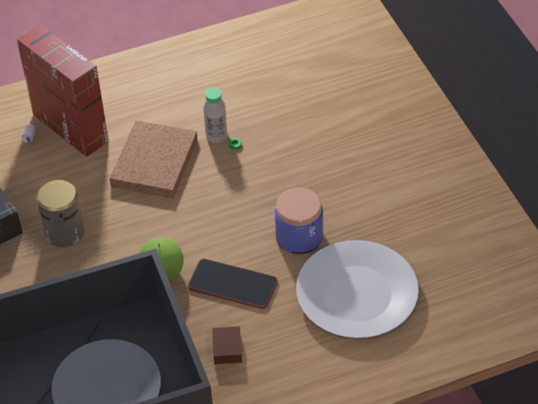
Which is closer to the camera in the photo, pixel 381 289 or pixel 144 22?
pixel 381 289

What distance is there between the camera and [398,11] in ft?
9.701

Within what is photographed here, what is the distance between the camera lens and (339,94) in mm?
2859

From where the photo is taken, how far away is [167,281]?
2.412m

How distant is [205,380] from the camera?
2.281 meters

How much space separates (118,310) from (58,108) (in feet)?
1.467

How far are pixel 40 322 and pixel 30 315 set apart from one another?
0.104ft

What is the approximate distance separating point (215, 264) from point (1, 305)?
39.6 cm

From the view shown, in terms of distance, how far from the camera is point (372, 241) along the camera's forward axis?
2.610 meters

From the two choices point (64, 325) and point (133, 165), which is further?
point (133, 165)

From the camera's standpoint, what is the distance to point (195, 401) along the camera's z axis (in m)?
2.291

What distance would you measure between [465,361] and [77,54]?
90.6 centimetres

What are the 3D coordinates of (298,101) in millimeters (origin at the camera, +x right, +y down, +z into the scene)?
(58, -200, 2850)

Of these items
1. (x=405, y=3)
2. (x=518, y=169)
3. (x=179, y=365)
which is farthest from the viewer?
(x=405, y=3)

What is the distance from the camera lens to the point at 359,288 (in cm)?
253.7

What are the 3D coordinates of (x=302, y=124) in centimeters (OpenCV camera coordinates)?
(6.5, -15.2, 280.9)

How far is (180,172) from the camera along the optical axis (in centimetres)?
270.3
